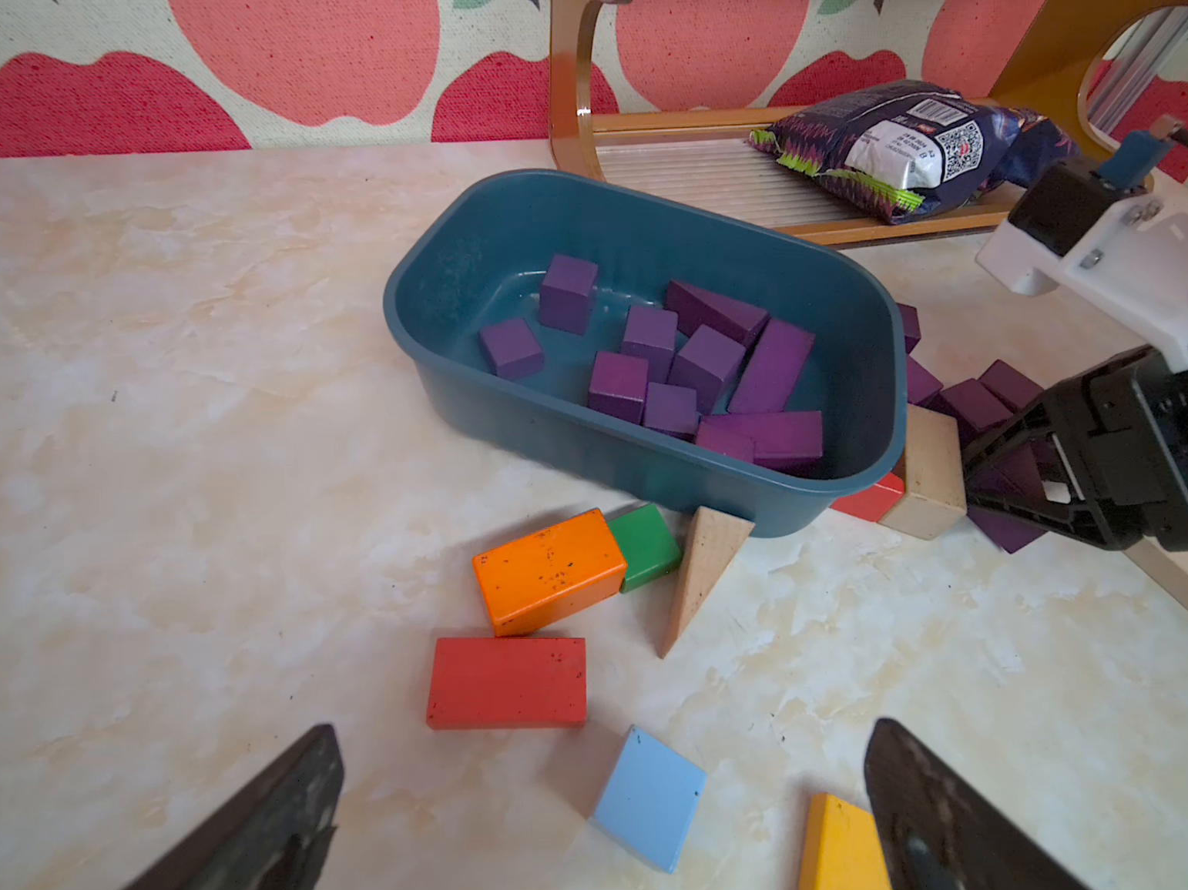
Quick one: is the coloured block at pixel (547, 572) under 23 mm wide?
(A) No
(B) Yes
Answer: A
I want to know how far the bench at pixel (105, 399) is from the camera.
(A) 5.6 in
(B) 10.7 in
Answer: B
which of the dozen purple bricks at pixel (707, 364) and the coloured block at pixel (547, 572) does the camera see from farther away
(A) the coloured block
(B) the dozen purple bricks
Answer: B
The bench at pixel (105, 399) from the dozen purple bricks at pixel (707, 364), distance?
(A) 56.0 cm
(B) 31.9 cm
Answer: B
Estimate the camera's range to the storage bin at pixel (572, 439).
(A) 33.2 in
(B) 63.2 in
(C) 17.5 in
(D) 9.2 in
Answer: D
